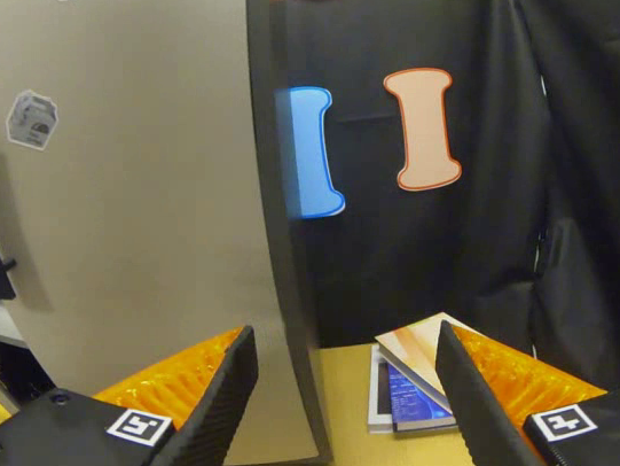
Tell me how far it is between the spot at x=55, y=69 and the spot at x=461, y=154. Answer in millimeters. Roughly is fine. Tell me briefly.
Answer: roughly 800 mm
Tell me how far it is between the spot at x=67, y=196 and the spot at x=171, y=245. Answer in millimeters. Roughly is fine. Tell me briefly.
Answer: roughly 92 mm
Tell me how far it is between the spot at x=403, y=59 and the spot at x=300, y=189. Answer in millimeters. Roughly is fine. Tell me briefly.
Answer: roughly 401 mm
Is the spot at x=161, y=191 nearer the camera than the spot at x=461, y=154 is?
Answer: yes
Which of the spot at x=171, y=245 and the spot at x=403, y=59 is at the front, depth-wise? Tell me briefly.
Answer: The spot at x=171, y=245.
